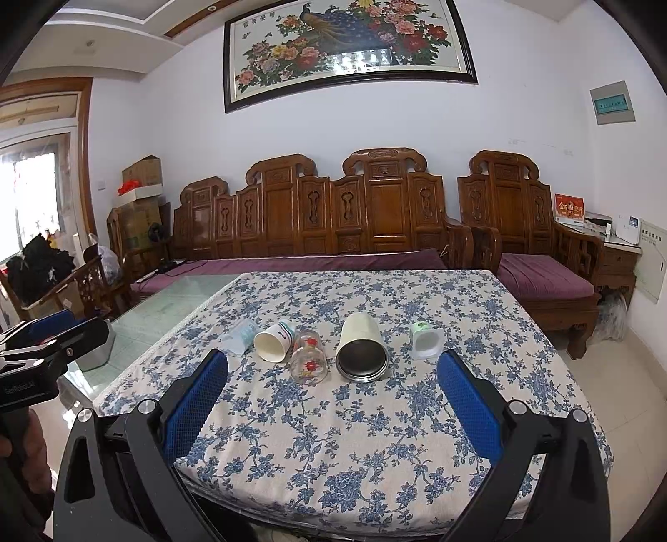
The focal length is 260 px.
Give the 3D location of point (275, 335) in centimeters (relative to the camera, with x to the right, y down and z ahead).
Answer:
(-11.0, 10.5, 48.2)

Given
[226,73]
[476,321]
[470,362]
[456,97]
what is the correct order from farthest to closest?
[226,73] > [456,97] > [476,321] > [470,362]

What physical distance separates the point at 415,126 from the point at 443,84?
389 mm

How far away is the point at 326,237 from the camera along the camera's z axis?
5.220ft

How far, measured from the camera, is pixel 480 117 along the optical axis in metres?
1.187

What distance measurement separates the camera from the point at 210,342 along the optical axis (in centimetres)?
57.5

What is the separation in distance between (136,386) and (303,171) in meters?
1.534

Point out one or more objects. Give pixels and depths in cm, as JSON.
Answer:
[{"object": "tumbler", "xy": [361, 352], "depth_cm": 44.7}]

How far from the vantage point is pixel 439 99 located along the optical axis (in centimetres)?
121.8

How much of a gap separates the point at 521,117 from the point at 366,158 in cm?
115.8

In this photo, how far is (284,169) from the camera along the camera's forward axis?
1.587 m

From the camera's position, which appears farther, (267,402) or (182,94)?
(182,94)

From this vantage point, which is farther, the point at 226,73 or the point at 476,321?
the point at 226,73

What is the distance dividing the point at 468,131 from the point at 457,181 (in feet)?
1.162

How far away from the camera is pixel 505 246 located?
1.317m

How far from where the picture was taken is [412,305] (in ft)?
2.175

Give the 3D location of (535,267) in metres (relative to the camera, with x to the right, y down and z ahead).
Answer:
(1.040, -0.067, 1.007)

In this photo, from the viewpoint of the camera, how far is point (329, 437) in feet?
1.050
